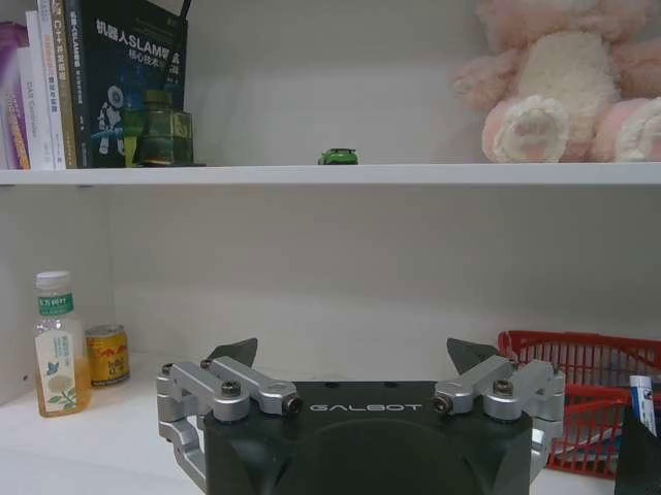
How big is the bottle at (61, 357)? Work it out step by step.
Actual span ≈ 20.7 cm
Opposite edges: (58, 271), (64, 414)
Span in the image = √((64 - 58)² + (414 - 271)²) = 143 px
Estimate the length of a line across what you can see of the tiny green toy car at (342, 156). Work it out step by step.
Actual span ≈ 4.2 cm
Opposite edges: (321, 156), (357, 156)
Span in the image = 357 - 321 = 36 px
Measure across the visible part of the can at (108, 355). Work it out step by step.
Actual span ≈ 9.8 cm
Opposite edges: (105, 325), (112, 384)
Span in the image = √((112 - 105)² + (384 - 325)²) = 59 px
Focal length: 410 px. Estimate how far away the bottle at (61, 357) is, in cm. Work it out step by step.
Distance = focal length · actual span / span in the image = 410 · 20.7 / 143 = 59.3 cm
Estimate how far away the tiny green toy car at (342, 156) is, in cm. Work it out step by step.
Distance = focal length · actual span / span in the image = 410 · 4.2 / 36 = 47.8 cm
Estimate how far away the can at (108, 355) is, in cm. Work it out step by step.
Distance = focal length · actual span / span in the image = 410 · 9.8 / 59 = 68.1 cm
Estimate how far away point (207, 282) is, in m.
0.745
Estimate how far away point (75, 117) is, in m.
0.546
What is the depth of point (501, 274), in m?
0.609
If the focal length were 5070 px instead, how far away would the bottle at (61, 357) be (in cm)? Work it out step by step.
Distance = focal length · actual span / span in the image = 5070 · 20.7 / 143 = 733.9 cm
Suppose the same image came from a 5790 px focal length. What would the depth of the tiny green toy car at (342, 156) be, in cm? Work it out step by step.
Distance = focal length · actual span / span in the image = 5790 · 4.2 / 36 = 675.5 cm
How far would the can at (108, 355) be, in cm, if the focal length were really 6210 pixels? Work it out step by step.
Distance = focal length · actual span / span in the image = 6210 · 9.8 / 59 = 1031.5 cm
